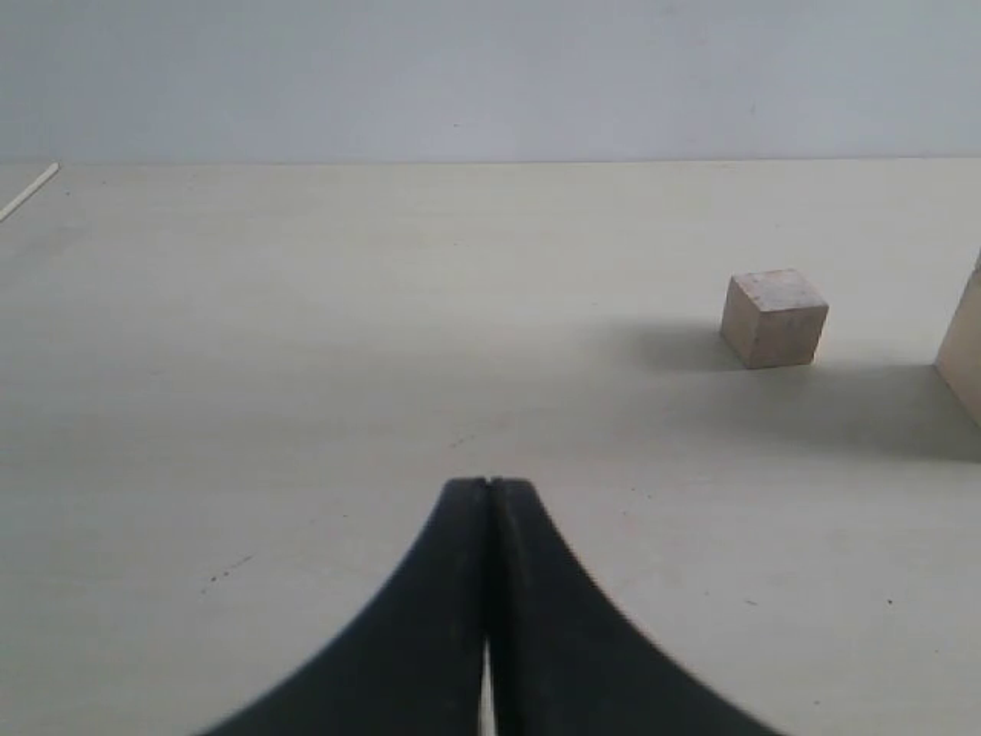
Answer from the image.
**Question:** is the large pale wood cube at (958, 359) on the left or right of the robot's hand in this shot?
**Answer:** right

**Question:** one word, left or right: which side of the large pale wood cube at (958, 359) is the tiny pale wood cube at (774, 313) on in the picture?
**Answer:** left

